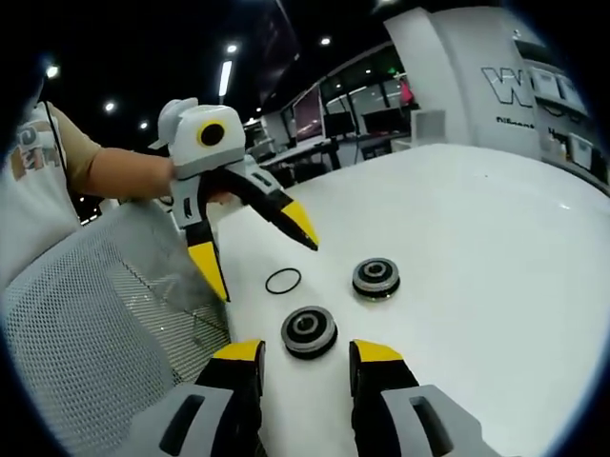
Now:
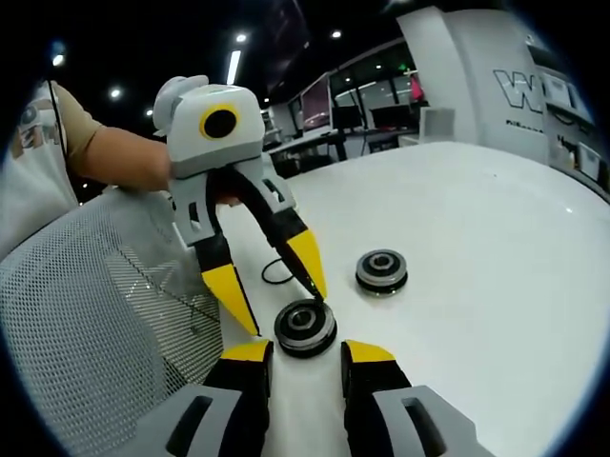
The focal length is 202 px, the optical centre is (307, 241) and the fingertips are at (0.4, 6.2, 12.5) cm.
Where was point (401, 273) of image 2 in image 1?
[394, 279]
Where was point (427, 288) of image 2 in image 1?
[419, 292]
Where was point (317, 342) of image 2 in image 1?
[320, 344]
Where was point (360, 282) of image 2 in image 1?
[357, 289]
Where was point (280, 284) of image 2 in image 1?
[283, 293]
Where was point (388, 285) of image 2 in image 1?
[382, 290]
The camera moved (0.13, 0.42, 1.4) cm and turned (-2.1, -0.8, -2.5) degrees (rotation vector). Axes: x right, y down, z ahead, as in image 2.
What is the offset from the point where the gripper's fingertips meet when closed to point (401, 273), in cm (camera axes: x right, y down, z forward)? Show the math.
Same point in image 1: (394, 279)
Lens distortion: small
Corrected for the turn = (394, 279) rotated by (2.1, 0.8, 2.5) degrees = (395, 275)
Shift in x = 395 - 401 = -6 px, too small to triangulate
Depth: about 14.2 cm
Right of the camera: about 7.3 cm
Down from the camera: about 2.5 cm
From the fingertips = (right, down, depth) - fingertips = (7.3, 2.5, 14.2) - (0.4, 6.2, 12.5) = (6.9, -3.7, 1.7) cm
Would the fingertips close on that exact spot? no
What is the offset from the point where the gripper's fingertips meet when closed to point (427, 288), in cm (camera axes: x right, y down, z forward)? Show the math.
Same point in image 1: (419, 292)
Lens distortion: too large to triangulate
Depth: about 14.0 cm
Right of the camera: about 9.8 cm
Down from the camera: about 3.8 cm
From the fingertips = (right, down, depth) - fingertips = (9.8, 3.8, 14.0) - (0.4, 6.2, 12.5) = (9.4, -2.4, 1.5) cm
Would the fingertips close on that exact spot? no
